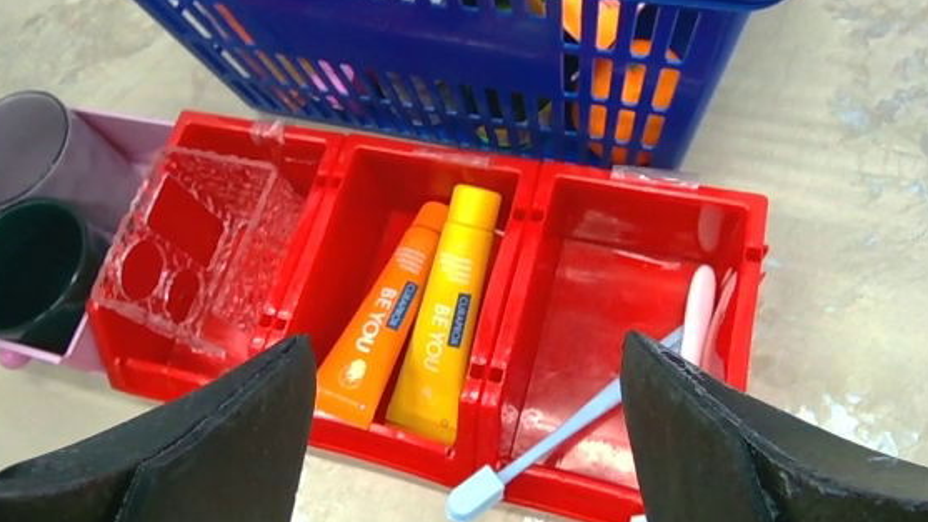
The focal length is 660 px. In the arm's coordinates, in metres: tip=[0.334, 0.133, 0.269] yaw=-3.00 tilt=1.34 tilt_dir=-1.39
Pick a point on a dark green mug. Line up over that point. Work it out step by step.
Dark green mug: pixel (30, 266)
Spot straight below the gripper: (543, 480)
Error right in the picture ≈ -0.321 m
Error up in the picture ≈ 0.138 m
Picture right, in the arm's axes = (cos(yaw), sin(yaw)) = (cos(-3.00), sin(-3.00)) = (-0.990, -0.141)
Picture up, in the arm's axes = (-sin(yaw), cos(yaw)) = (0.141, -0.990)
Move = error right × picture right + error up × picture up = -0.321 × (-0.990, -0.141) + 0.138 × (0.141, -0.990) = (0.337, -0.091) m
Target = tip + move = (0.334, 0.133) + (0.337, -0.091) = (0.671, 0.042) m
Length of the move = √(0.337² + (-0.091)²) = 0.349 m
Lined up already (within 0.02 m)? 0.349 ≥ 0.02, so no
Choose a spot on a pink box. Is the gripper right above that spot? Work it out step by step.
Pink box: pixel (137, 137)
Spot straight below the gripper: (543, 480)
Error right in the picture ≈ -0.268 m
Error up in the picture ≈ 0.233 m
Picture right, in the arm's axes = (cos(yaw), sin(yaw)) = (cos(-3.00), sin(-3.00)) = (-0.990, -0.141)
Picture up, in the arm's axes = (-sin(yaw), cos(yaw)) = (0.141, -0.990)
Move = error right × picture right + error up × picture up = -0.268 × (-0.990, -0.141) + 0.233 × (0.141, -0.990) = (0.298, -0.193) m
Target = tip + move = (0.334, 0.133) + (0.298, -0.193) = (0.632, -0.060) m
Length of the move = √(0.298² + (-0.193)²) = 0.355 m
Lined up (within 0.02 m)? 0.355 ≥ 0.02, so no
